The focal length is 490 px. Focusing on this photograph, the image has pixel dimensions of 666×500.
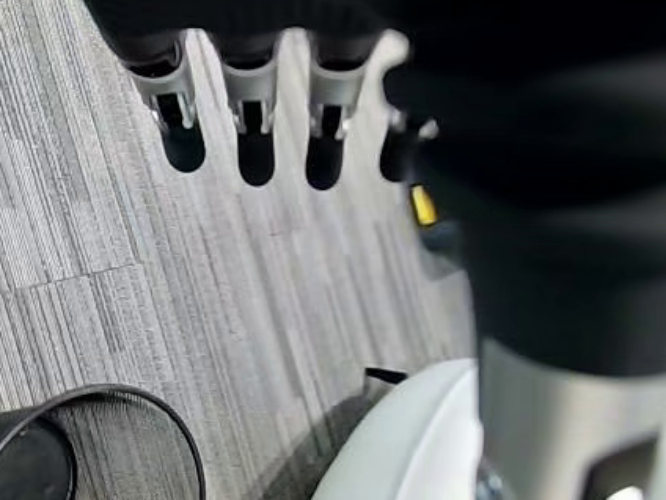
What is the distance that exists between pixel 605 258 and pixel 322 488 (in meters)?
0.855

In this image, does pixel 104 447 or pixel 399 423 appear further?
pixel 399 423

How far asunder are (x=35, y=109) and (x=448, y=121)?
0.733 m

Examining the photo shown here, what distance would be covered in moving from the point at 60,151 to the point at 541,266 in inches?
28.81

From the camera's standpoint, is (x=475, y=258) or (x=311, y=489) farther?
(x=311, y=489)

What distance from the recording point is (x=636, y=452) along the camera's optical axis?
7.8 centimetres

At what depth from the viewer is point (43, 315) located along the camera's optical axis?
2.007ft

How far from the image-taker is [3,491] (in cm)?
54.5

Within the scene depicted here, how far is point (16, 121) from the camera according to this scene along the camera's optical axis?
0.628 metres

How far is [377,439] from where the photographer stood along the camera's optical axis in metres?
0.803

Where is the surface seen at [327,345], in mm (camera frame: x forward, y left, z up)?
(995, 13, -194)

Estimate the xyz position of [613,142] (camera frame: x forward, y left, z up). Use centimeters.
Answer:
(5.5, -3.1, 1.2)

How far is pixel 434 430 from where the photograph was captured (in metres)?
0.746

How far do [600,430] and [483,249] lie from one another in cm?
3.4

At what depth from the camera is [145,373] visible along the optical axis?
695 mm

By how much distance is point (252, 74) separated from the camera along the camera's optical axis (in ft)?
0.465

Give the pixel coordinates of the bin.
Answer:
(51, 489)

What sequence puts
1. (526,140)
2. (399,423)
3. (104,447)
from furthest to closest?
(399,423) → (104,447) → (526,140)
